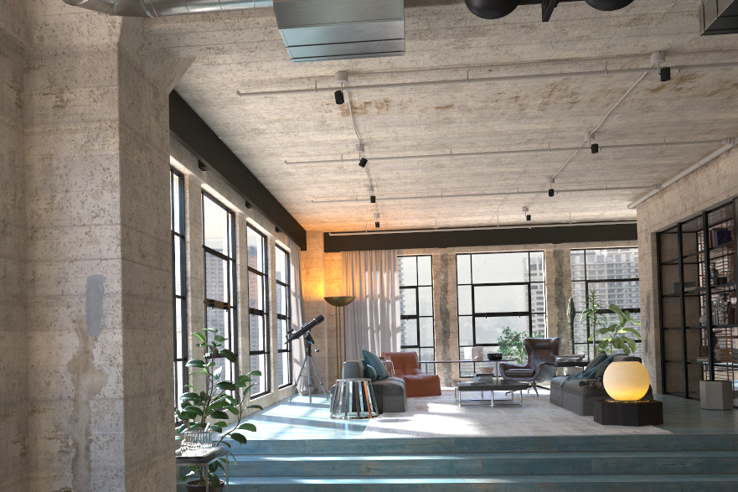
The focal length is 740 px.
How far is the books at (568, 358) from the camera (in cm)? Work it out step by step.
Edge pixels: (555, 358), (584, 358)
Real span ≈ 42.2 cm
Span in the image = 584 - 555 = 29 px
Depth = focal length * real span / span in the image = 740 * 42.2 / 29 = 1076.8 cm
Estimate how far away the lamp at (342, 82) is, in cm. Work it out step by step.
Edge pixels: (341, 70), (340, 104)
Real span ≈ 28.3 cm
Span in the image = sqrt((341 - 340)^2 + (104 - 70)^2) = 34 px
Depth = focal length * real span / span in the image = 740 * 28.3 / 34 = 615.9 cm
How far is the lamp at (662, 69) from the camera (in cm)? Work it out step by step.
Edge pixels: (655, 52), (666, 81)
Real span ≈ 25.5 cm
Span in the image = sqrt((666 - 655)^2 + (81 - 52)^2) = 31 px
Depth = focal length * real span / span in the image = 740 * 25.5 / 31 = 608.7 cm
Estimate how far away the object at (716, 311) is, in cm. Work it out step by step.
Edge pixels: (716, 300), (716, 326)
Real span ≈ 35.8 cm
Span in the image = 326 - 300 = 26 px
Depth = focal length * real span / span in the image = 740 * 35.8 / 26 = 1018.9 cm
